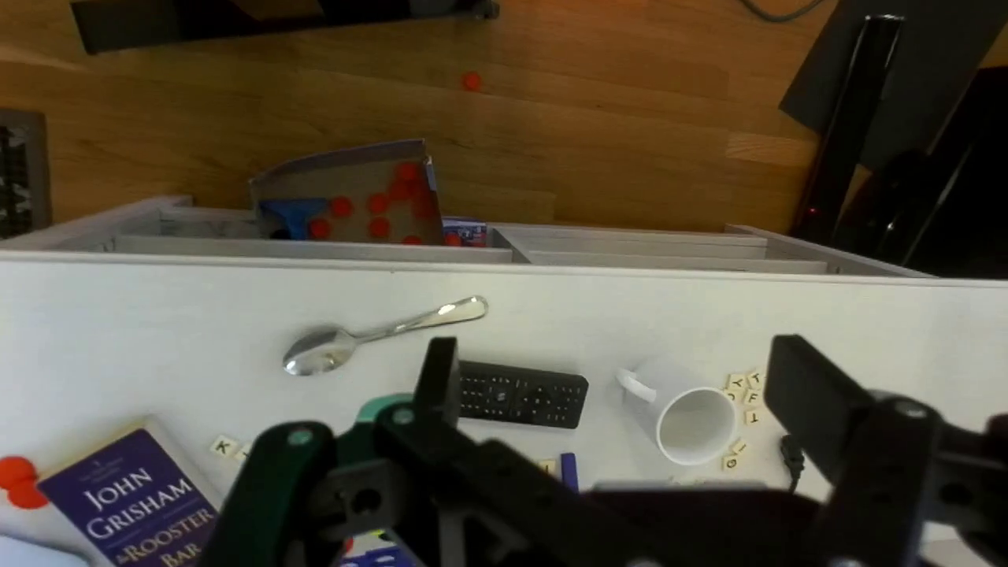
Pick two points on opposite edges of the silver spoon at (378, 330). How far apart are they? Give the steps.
Physical size: about 18.8 cm
Endpoints: (283, 364), (479, 295)
Size in pixels = sqrt((479 - 283)^2 + (364 - 295)^2) = 208 px
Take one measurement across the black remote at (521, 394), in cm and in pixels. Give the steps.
Physical size: about 5.9 cm
Endpoints: (518, 423), (525, 367)
Size in pixels = sqrt((525 - 518)^2 + (423 - 367)^2) = 56 px
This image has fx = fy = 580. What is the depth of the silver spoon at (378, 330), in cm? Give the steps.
Distance = focal length * physical size / size in pixels = 580 * 18.8 / 208 = 52.4 cm
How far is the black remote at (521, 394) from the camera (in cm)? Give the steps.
Distance = focal length * physical size / size in pixels = 580 * 5.9 / 56 = 61.1 cm
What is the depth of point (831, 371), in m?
0.134
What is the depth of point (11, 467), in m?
0.515
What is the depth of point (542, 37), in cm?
110.5
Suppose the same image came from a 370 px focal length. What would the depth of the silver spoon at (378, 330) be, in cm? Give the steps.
Distance = focal length * physical size / size in pixels = 370 * 18.8 / 208 = 33.4 cm
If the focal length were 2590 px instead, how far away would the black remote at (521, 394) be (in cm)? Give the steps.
Distance = focal length * physical size / size in pixels = 2590 * 5.9 / 56 = 272.9 cm
